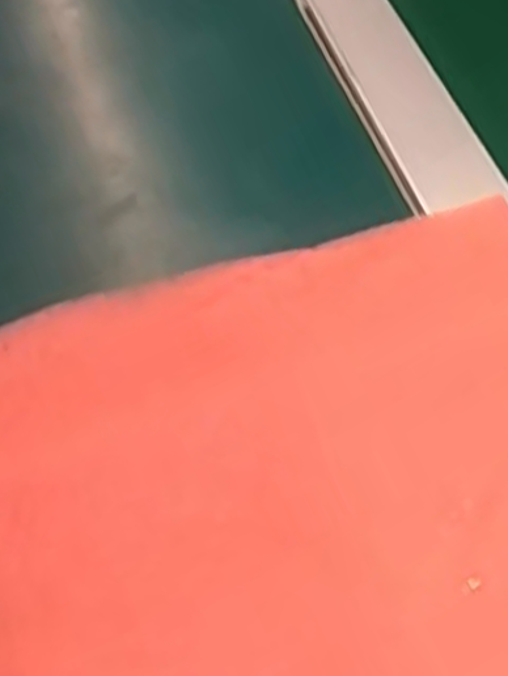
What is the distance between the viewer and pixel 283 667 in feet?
0.918

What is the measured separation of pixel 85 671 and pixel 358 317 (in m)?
0.135

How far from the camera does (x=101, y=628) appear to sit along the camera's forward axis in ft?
0.934

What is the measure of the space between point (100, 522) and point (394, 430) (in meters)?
0.091

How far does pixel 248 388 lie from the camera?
0.322 meters

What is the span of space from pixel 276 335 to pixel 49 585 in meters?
0.102

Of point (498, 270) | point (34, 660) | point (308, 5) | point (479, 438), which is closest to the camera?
point (34, 660)

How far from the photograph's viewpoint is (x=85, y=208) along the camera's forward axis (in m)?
0.391

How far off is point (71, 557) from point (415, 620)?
9.7cm

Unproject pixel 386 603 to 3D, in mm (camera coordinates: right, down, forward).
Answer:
(37, 72, 287)

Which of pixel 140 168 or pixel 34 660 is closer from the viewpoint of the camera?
pixel 34 660

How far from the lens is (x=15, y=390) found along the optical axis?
0.322 m

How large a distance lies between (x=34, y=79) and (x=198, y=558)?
0.777ft

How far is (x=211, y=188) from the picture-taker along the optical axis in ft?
1.317

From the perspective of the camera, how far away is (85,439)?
313mm

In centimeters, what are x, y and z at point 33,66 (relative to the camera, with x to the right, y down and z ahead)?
(-9.8, -12.1, 43.9)

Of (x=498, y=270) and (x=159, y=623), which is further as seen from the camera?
(x=498, y=270)

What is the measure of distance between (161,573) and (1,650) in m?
0.045

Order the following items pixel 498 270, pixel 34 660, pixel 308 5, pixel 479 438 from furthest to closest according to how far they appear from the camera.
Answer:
pixel 308 5, pixel 498 270, pixel 479 438, pixel 34 660

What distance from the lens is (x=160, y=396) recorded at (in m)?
0.320

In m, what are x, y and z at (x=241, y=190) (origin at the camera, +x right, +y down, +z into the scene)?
(-0.005, -0.060, 0.402)

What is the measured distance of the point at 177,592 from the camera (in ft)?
0.952

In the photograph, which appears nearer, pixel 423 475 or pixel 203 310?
pixel 423 475
